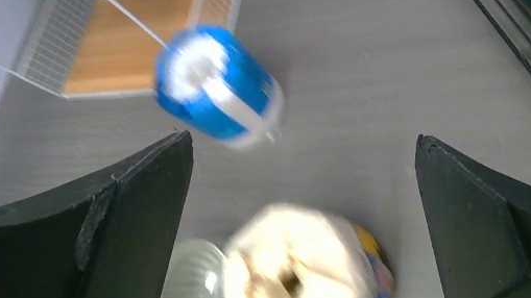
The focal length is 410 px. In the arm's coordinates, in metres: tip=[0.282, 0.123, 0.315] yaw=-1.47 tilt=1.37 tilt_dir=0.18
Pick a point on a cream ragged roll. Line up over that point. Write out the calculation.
Cream ragged roll: pixel (308, 278)
Spot straight below the gripper: (417, 246)
Error right in the picture ≈ -0.066 m
Error up in the picture ≈ -0.034 m
Picture right, in the arm's axes = (cos(yaw), sin(yaw)) = (cos(-1.47), sin(-1.47)) = (0.101, -0.995)
Picture up, in the arm's axes = (-sin(yaw), cos(yaw)) = (0.995, 0.101)
Move = error right × picture right + error up × picture up = -0.066 × (0.101, -0.995) + (-0.034) × (0.995, 0.101) = (-0.040, 0.062) m
Goal = tip + move = (0.282, 0.123) + (-0.040, 0.062) = (0.242, 0.185) m
Length of the move = √((-0.040)² + 0.062²) = 0.074 m
Already lined up (within 0.02 m)? 0.074 ≥ 0.02, so no
